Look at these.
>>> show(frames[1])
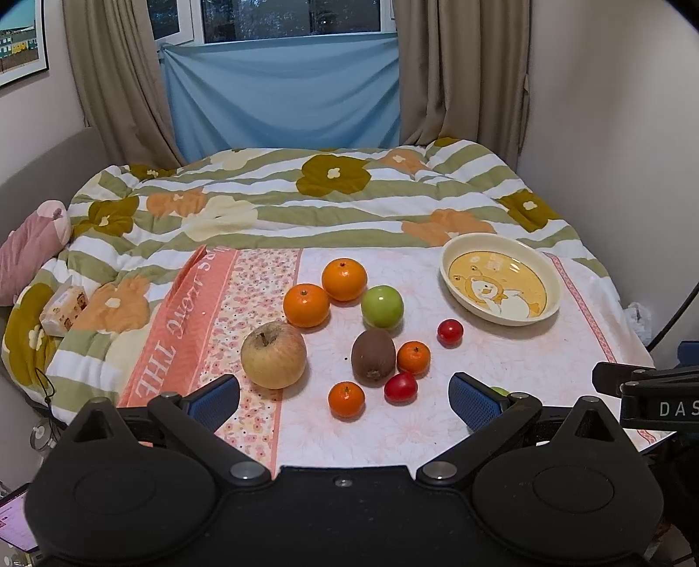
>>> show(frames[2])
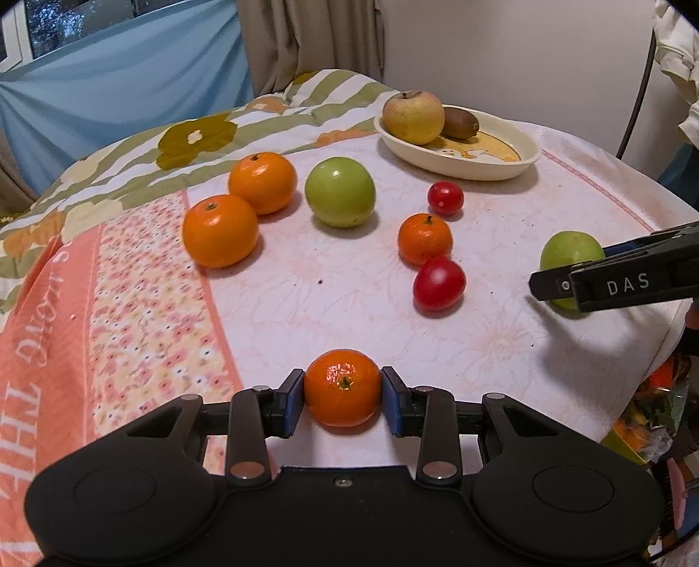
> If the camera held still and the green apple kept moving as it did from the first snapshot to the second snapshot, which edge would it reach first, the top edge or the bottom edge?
the top edge
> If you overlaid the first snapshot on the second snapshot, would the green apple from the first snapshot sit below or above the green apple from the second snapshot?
below
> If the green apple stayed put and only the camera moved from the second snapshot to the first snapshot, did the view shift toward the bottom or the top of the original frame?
the top
